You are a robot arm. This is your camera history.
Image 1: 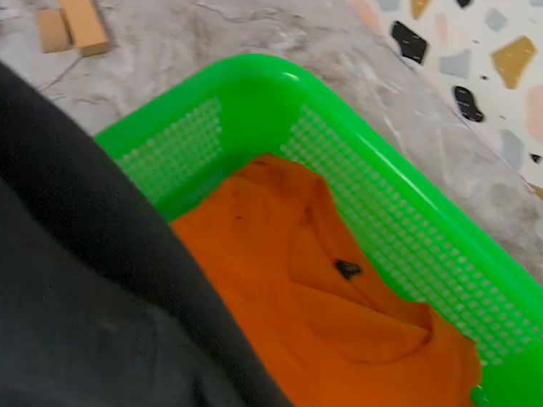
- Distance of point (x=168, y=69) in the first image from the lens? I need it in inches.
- 19.3 inches
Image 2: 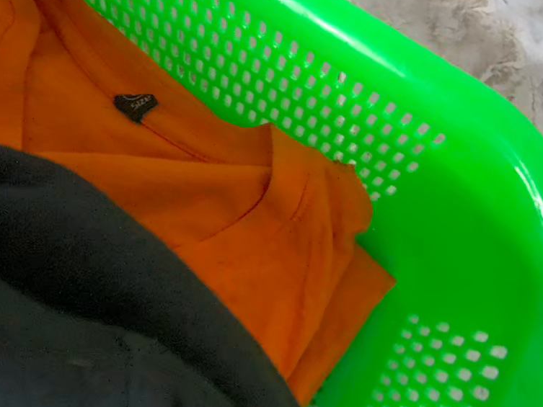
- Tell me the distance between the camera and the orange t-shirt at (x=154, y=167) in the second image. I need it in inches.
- 8.9 inches
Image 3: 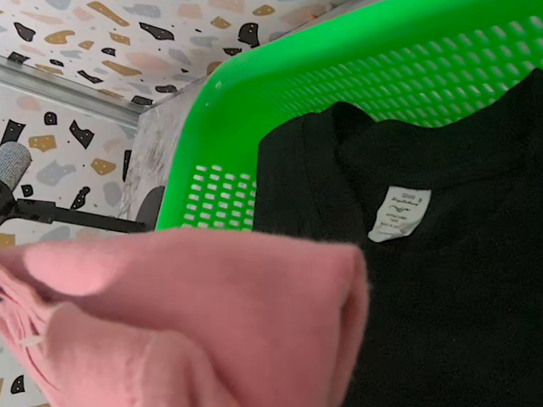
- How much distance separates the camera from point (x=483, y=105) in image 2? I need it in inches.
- 6.6 inches
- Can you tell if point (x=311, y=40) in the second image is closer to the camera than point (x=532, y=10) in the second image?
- yep
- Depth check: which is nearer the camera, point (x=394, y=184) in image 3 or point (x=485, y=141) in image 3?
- point (x=485, y=141) in image 3
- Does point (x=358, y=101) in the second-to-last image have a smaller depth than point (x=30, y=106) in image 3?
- yep
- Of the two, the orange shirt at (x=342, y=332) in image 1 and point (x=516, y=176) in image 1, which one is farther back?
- point (x=516, y=176) in image 1
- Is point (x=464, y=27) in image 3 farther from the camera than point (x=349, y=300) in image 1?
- nope
